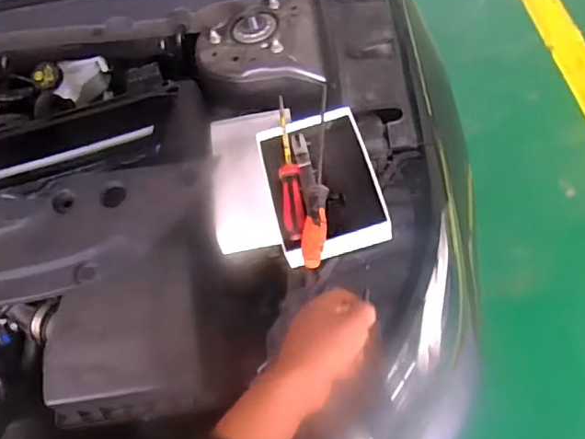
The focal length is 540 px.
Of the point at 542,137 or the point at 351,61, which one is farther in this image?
the point at 542,137

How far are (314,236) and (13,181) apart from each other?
41.7 cm

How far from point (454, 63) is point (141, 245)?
1389mm

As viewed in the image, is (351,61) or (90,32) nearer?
(351,61)

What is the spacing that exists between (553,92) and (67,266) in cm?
158.3

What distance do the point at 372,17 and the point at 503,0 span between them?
4.348ft

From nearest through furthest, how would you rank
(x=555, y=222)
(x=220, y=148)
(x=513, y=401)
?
(x=220, y=148) → (x=513, y=401) → (x=555, y=222)

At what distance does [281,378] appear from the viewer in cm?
43.5

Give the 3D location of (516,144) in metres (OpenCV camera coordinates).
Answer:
(0.682, -0.230, 1.632)

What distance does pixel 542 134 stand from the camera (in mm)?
1643

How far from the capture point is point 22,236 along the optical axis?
729 millimetres

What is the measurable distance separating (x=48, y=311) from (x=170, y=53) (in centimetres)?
59.7

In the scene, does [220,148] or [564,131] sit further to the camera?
[564,131]

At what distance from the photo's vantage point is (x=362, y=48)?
0.87m

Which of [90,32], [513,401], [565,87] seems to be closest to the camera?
[90,32]

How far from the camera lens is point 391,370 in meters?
0.69

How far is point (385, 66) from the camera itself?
2.739 ft

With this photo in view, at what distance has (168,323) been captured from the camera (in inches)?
28.07

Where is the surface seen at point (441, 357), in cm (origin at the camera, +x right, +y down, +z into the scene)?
(20.5, 18.9, 73.6)

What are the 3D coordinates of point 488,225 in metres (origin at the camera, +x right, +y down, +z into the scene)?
(0.561, 0.016, 1.534)

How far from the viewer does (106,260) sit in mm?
704

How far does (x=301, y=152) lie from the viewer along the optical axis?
76.9 centimetres

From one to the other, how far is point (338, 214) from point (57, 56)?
596mm
